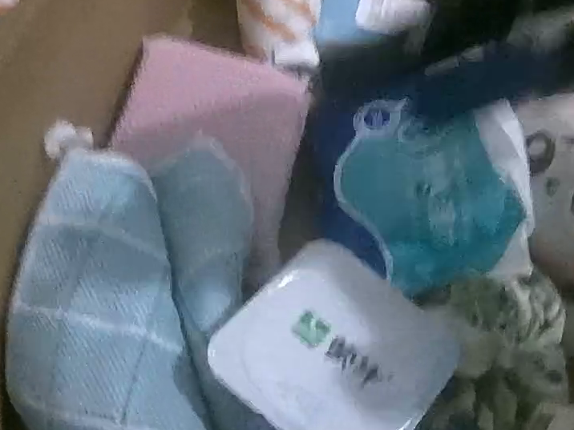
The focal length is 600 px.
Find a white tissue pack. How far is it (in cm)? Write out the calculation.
Position in the image: (332, 359)
Opposite edges: (264, 289), (419, 423)
Apparent size = sqrt((419 - 264)**2 + (423 - 289)**2) = 205 px
Actual size ~ 6.3 cm
Distance = focal length * actual size / apparent size = 600 * 6.3 / 205 = 18.4 cm
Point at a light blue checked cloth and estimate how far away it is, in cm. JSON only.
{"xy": [95, 319], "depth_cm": 16.8}
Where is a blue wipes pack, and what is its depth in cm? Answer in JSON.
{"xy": [424, 198], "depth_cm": 22.6}
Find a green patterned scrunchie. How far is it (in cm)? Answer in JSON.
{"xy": [520, 335], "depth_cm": 22.6}
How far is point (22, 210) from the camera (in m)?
0.174
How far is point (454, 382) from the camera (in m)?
0.217
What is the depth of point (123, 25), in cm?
22.7
